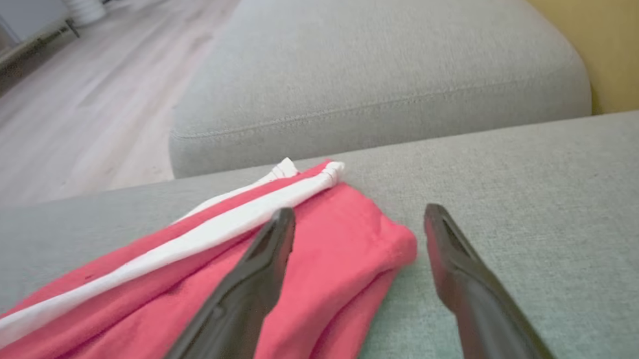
viewer distance to the spot at (x=437, y=111):
35.7 centimetres.
the shorts near (x=102, y=334) camera distance:
16.2 centimetres.
estimated depth of the spot at (x=498, y=107):
34.5 centimetres.
camera range to the spot at (x=25, y=129):
150.7 centimetres.
the spot at (x=48, y=313) depth (from camera):
16.6 centimetres.
distance between the spot at (x=428, y=279) and the shorts near (x=102, y=334):
16.2 centimetres.
